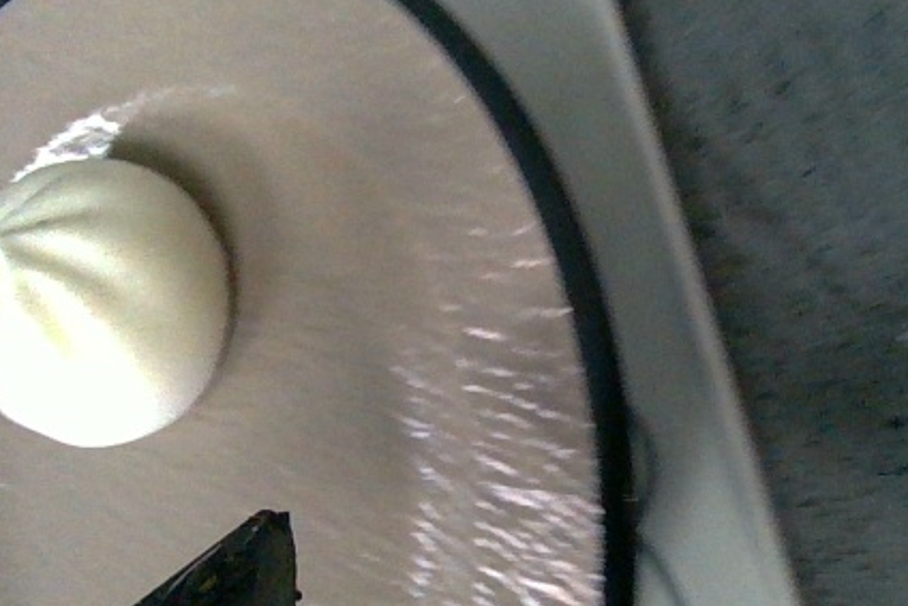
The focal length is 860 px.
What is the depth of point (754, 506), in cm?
15.2
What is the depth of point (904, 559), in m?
0.142
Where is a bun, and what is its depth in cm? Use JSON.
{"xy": [95, 328], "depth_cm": 16.5}
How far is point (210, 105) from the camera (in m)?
0.186
